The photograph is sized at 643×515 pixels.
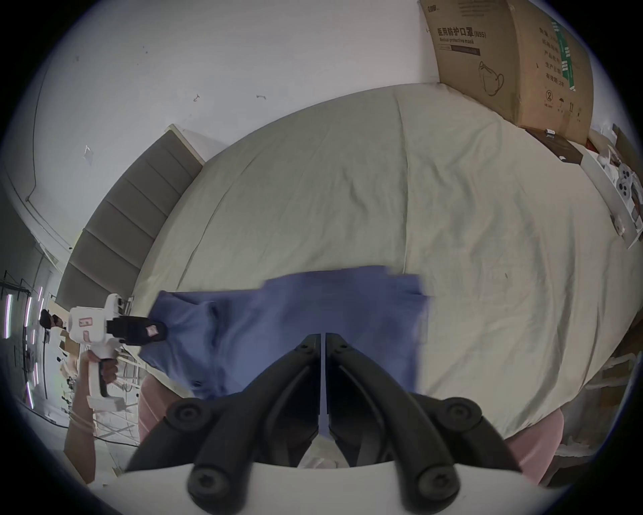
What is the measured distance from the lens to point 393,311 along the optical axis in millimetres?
185

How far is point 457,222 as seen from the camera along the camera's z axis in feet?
0.691

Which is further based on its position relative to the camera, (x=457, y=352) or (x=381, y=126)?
(x=381, y=126)

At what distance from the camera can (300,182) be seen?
0.379m

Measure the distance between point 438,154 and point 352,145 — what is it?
0.197 meters

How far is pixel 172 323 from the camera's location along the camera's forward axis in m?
0.263

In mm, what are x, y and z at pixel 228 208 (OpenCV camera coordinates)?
(-244, -131, 451)

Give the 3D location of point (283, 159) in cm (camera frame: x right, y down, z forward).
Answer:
(-10.6, -27.4, 48.0)

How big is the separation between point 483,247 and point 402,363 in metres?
0.171

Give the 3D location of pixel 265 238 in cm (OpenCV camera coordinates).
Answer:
(-10.0, -3.4, 32.8)

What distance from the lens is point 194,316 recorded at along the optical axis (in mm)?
260

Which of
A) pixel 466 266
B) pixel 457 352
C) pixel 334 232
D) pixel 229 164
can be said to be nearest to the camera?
pixel 457 352

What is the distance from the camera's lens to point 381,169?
0.312 metres

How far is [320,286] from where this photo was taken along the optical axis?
232 mm

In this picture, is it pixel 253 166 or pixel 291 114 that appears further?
pixel 291 114

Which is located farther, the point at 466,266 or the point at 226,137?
the point at 226,137

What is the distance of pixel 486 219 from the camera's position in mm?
194

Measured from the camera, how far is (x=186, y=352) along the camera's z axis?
23.2 cm

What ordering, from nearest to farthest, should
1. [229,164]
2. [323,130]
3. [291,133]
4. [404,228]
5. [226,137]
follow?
1. [404,228]
2. [323,130]
3. [291,133]
4. [229,164]
5. [226,137]

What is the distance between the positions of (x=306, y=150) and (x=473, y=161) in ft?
1.299

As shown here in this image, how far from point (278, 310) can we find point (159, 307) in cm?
26.1

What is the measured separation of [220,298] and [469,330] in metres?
0.351

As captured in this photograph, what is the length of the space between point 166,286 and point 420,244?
0.581 meters
